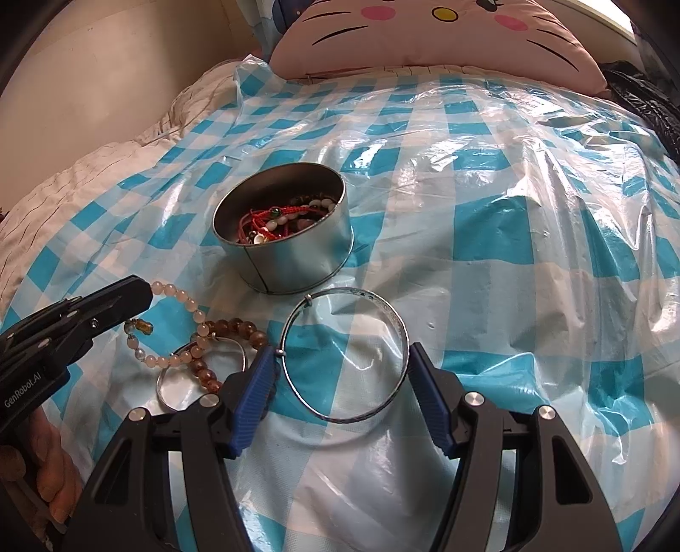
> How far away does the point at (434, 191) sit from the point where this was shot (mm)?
197mm.
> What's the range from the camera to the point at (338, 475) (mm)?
86mm.
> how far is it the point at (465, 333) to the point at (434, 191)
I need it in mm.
124mm.
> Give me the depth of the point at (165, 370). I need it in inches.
5.4in.
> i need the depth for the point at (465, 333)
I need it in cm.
13.0cm.
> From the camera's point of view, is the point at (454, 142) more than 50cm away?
No.
